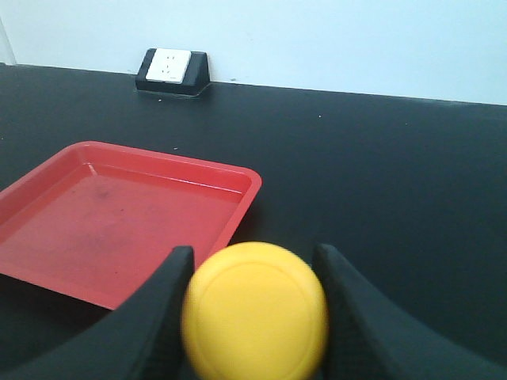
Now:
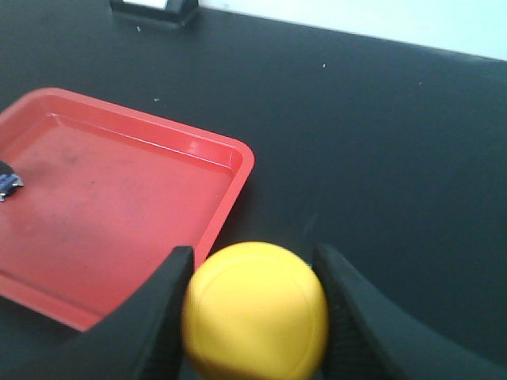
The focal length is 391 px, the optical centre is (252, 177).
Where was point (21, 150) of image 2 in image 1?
[61, 189]
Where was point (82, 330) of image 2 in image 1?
hidden
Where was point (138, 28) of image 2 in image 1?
[159, 100]
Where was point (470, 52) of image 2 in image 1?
[448, 98]
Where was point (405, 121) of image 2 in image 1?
[394, 152]
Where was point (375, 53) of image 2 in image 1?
[363, 104]
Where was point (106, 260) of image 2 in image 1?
[133, 267]
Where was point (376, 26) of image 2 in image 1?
[362, 84]
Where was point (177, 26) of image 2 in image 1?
[192, 96]
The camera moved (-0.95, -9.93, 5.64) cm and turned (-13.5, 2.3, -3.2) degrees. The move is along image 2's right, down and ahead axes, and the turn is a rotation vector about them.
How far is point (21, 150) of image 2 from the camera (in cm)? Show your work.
Same point in image 1: (61, 189)
Lens distortion: small
With the camera's turn undone = (61, 189) rotated by (13.5, -2.3, 3.2) degrees = (38, 83)
Disparity in y = 83 - 150 = -67 px
Pixels from centre = 83 - 177 = -94 px
Depth = (focal length * move down - pixels from centre * move ahead) / disparity = (391 * (-9.93) - (-94) * 5.64) / (-67) = (-3882.63 - (-530.16)) / (-67) = -3352.47 / (-67) = 50.0 cm
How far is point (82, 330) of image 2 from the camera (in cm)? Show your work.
Same point in image 1: hidden, so can't triangulate
Depth ≈ 33.6 cm
